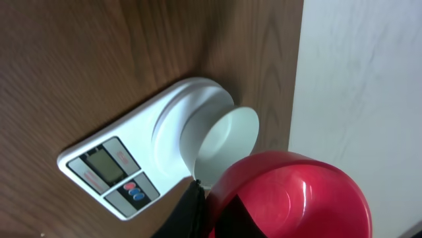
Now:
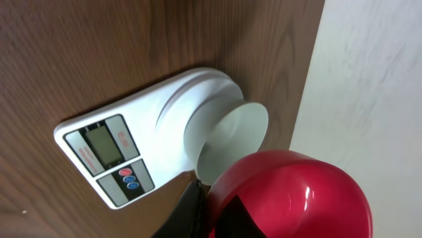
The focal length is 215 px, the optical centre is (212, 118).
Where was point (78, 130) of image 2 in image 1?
[79, 157]
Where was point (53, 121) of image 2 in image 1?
[55, 152]
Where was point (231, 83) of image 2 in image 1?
[218, 89]
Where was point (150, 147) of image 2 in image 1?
[149, 161]
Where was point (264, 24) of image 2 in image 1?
[244, 24]
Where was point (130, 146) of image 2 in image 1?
[130, 162]
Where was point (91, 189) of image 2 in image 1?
[100, 206]
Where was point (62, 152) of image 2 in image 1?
[68, 178]
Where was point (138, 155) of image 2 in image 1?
[139, 169]
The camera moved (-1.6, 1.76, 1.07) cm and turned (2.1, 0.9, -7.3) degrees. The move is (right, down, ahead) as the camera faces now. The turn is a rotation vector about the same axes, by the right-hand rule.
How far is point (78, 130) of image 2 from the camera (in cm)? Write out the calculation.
Match in image 1: (79, 157)
Lens distortion: small
Corrected for the turn = (79, 157) rotated by (-2.1, -0.9, 7.3) degrees = (69, 148)
Shift in y = 148 - 130 = 18 px
Pixels from centre = 148 - 118 = 30 px
Depth = (focal length · move down - pixels from centre · move ahead) / shift = (215 · 1.76 - 30 · 1.07) / 18 = (378.4 - 32.1) / 18 = 346.3 / 18 = 19.2 cm
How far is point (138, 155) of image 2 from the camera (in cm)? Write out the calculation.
Match in image 1: (139, 169)
Lens distortion: small
Corrected for the turn = (139, 169) rotated by (-2.1, -0.9, 7.3) degrees = (128, 168)
Shift in y = 168 - 155 = 13 px
Pixels from centre = 168 - 118 = 50 px
Depth = (focal length · move down - pixels from centre · move ahead) / shift = (215 · 1.76 - 50 · 1.07) / 13 = (378.4 - 53.5) / 13 = 324.9 / 13 = 25.0 cm
